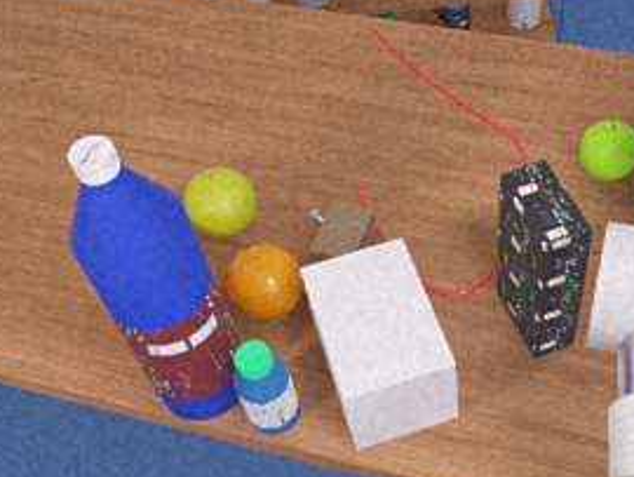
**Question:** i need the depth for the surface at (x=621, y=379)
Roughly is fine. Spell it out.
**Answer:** Fifty-two centimetres.

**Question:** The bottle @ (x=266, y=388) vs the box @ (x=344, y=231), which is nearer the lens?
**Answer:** The bottle.

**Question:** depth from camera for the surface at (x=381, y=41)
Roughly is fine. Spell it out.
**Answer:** One hundred fourteen centimetres.

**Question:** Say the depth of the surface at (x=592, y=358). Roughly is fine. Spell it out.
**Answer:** Eighty-two centimetres.

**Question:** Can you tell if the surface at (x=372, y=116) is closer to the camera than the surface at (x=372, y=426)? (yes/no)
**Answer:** No.

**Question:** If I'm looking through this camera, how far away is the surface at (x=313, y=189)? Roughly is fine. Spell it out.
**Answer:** One hundred one centimetres.

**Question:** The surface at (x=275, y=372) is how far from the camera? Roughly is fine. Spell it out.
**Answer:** Seventy-seven centimetres.

